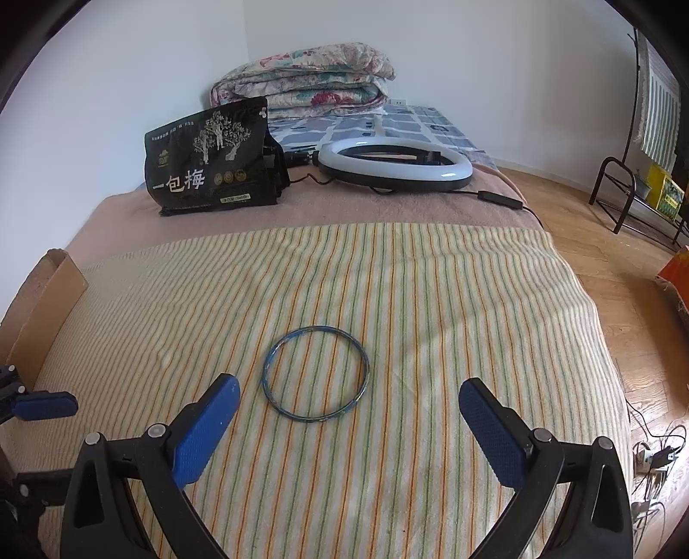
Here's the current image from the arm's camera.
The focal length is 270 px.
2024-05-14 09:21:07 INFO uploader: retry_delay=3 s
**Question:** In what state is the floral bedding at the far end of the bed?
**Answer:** Folded and stacked

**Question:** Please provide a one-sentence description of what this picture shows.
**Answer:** A robotic gripper is positioned above a bed covered with patterned textiles, on which various household items have been placed in a room with a wooden floor.

**Question:** How far off is the striped blanket @ (431, 301) from whoever took this picture (centimeters)?
**Answer:** 19.9

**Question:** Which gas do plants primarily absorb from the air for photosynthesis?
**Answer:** Carbon dioxide

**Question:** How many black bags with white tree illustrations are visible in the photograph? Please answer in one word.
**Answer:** One

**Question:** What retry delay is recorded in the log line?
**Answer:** 3 s

